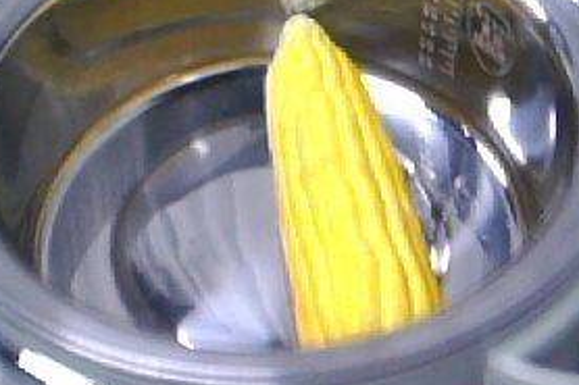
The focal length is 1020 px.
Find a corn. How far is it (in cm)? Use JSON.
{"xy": [353, 238], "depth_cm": 33.8}
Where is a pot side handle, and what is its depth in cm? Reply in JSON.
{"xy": [519, 379], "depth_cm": 27.9}
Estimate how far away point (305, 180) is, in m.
0.36
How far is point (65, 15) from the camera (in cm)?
39.0
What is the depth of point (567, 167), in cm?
32.8
